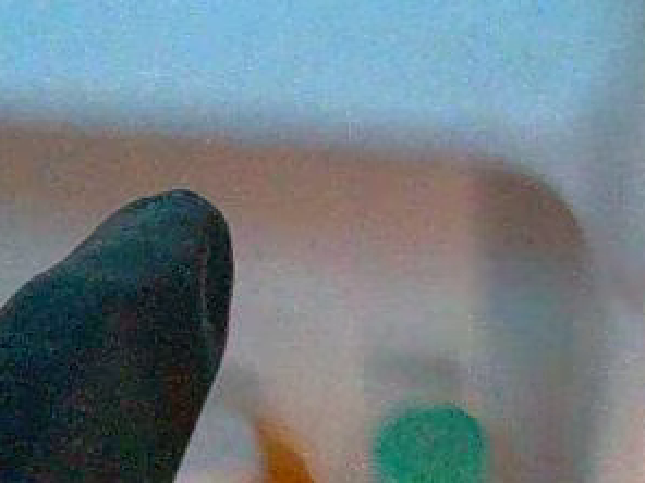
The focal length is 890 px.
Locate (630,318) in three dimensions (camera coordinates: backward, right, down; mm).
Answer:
(-125, 45, 11)

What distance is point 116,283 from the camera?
7.9 centimetres

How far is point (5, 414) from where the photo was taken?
66 mm

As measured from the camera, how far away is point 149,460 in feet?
0.265

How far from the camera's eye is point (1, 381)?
0.069 meters

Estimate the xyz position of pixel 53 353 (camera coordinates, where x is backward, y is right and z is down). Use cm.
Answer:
(-7.1, -2.0, 0.9)

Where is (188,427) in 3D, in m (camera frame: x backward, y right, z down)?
(-0.091, -0.013, 0.018)

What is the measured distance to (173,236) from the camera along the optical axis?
3.64 inches

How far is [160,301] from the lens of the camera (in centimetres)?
8.3

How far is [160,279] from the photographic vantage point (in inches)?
3.31

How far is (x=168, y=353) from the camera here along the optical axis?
0.278 feet

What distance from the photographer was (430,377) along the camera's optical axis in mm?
208
